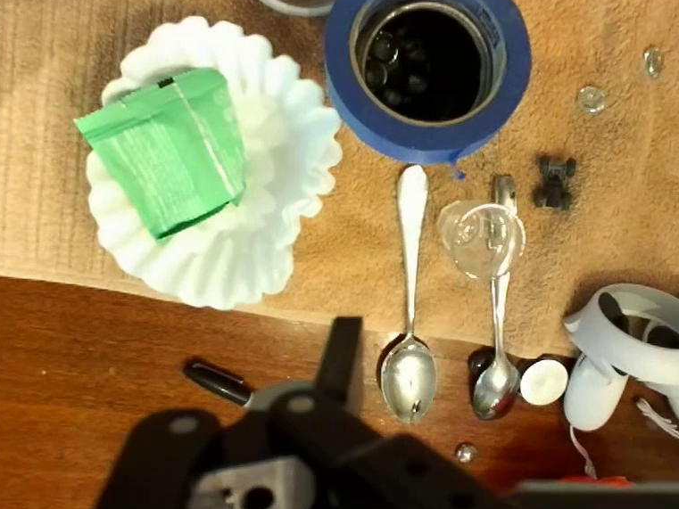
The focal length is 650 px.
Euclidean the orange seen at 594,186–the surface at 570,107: Orange not found.
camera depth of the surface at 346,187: 45.3 cm.
